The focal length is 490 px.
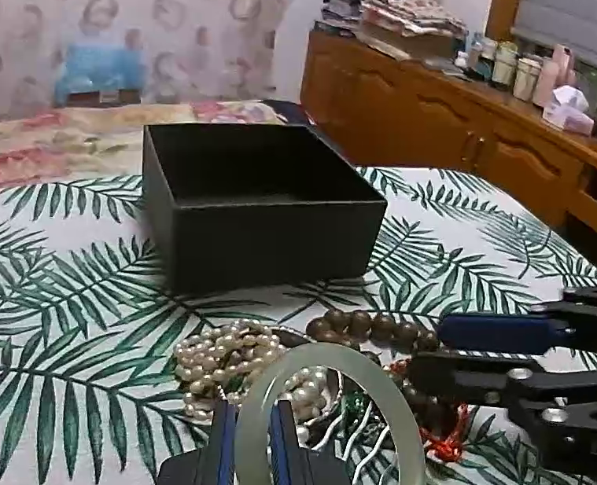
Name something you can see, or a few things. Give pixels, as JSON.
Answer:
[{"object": "jade bangle", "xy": [333, 389]}]

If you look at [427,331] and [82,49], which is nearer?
[427,331]

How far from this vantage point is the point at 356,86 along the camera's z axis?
201.3cm

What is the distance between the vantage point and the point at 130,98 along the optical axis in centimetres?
179.5

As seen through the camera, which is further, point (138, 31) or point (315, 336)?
point (138, 31)

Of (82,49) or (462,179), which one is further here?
(82,49)

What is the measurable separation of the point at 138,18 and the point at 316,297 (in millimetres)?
2009

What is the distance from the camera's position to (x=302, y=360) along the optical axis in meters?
0.152

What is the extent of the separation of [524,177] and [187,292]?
1323 mm

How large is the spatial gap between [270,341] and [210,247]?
67mm

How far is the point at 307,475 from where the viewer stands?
8.9 centimetres

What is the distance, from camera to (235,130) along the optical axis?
0.359 m

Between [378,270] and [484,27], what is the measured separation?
6.402 ft

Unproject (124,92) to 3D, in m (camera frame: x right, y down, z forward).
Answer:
(-0.688, -0.625, 1.814)

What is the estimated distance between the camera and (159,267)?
0.287 meters

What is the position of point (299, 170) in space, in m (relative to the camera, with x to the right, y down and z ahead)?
(0.001, -0.058, 0.388)

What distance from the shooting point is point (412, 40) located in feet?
5.654

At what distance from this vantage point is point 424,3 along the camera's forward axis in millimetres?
1857
